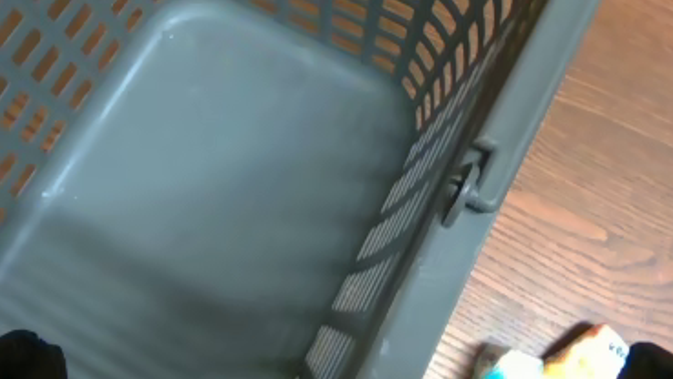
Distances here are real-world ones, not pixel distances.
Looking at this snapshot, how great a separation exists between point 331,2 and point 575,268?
27.2 centimetres

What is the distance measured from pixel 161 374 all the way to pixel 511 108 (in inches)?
13.57

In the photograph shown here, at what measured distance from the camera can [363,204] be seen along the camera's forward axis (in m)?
0.454

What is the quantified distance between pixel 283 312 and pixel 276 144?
0.128m

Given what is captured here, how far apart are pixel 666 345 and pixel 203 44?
1.400 feet

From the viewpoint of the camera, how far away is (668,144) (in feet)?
1.573

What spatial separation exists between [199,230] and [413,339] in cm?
31.5

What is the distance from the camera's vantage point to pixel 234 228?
449 mm

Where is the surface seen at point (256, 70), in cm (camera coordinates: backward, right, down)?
(-48.0, -6.6, -9.8)

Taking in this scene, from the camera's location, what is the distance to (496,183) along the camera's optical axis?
0.162m

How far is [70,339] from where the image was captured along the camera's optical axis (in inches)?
16.93

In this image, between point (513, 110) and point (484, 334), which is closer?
point (513, 110)

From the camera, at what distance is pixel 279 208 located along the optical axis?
1.488 ft

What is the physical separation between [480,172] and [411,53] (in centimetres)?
26.9

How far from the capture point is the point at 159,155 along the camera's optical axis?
18.18 inches

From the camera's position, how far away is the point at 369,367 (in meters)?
0.156

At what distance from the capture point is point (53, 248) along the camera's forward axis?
1.459ft

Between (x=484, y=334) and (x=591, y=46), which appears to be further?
(x=591, y=46)

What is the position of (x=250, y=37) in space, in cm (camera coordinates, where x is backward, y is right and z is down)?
(-48.7, -7.1, -12.7)

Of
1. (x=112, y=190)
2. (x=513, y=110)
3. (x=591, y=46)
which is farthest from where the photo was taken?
(x=591, y=46)

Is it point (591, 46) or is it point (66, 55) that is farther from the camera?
point (591, 46)

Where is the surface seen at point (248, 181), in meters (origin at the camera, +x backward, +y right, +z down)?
(-0.458, -0.068, -0.007)

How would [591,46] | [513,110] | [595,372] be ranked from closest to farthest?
[513,110]
[595,372]
[591,46]
